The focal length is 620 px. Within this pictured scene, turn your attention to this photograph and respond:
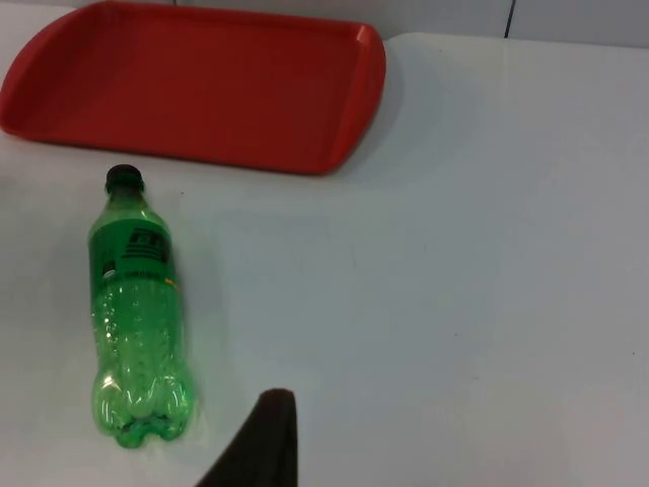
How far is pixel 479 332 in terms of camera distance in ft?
1.52

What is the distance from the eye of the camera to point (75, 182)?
57.4cm

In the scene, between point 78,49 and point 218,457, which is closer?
point 218,457

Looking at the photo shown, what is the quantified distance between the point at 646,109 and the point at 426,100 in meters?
0.22

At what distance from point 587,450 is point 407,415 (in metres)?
0.12

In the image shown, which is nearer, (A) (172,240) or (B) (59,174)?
(A) (172,240)

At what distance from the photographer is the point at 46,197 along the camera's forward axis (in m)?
0.56

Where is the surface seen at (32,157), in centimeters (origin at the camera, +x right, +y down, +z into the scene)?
(-27.8, -9.9, 59.7)

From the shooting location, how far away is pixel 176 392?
0.39 meters

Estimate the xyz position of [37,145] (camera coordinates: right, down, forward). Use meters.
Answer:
(-0.279, -0.113, 0.608)

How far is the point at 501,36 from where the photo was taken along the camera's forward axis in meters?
0.71

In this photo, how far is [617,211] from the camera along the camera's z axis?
54.2 centimetres

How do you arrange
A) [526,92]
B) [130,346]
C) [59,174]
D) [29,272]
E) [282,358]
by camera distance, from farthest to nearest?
[526,92]
[59,174]
[29,272]
[282,358]
[130,346]

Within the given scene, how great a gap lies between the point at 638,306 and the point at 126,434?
38.2 centimetres

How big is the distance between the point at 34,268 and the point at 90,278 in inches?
3.55

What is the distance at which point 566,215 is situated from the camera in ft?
1.77

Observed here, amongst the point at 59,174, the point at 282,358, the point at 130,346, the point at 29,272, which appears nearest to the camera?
the point at 130,346

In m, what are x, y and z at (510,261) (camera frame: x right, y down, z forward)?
(0.153, 0.000, 0.508)

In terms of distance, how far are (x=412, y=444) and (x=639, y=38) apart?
0.55m

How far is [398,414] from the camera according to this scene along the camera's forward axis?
0.42m

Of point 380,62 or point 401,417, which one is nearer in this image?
point 401,417

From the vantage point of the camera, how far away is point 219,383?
17.32 inches

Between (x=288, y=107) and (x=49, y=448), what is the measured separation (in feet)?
1.28
